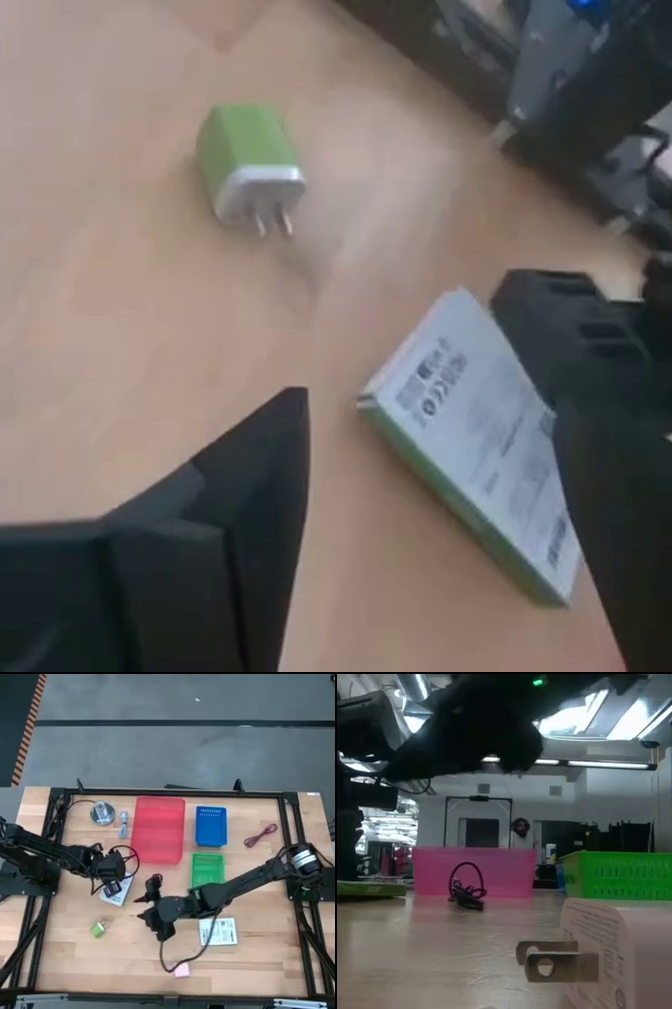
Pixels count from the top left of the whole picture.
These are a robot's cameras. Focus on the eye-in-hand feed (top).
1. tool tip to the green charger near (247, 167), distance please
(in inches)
6.3 inches
